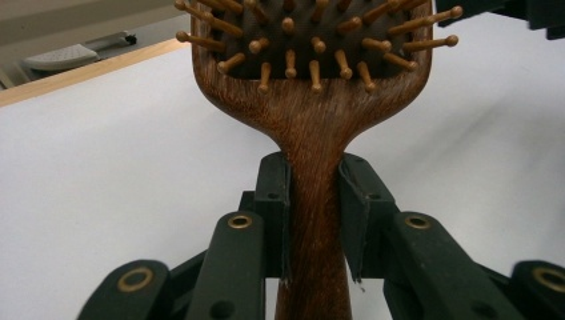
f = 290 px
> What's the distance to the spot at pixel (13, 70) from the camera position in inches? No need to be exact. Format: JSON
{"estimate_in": 46}
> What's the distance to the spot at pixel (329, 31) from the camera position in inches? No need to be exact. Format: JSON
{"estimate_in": 3}
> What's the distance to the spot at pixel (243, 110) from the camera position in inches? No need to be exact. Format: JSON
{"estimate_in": 4}
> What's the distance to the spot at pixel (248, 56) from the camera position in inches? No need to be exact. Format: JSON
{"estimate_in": 3}
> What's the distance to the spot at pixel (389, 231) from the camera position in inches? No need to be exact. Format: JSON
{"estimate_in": 3}
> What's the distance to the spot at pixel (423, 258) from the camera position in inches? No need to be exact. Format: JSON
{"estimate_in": 2}
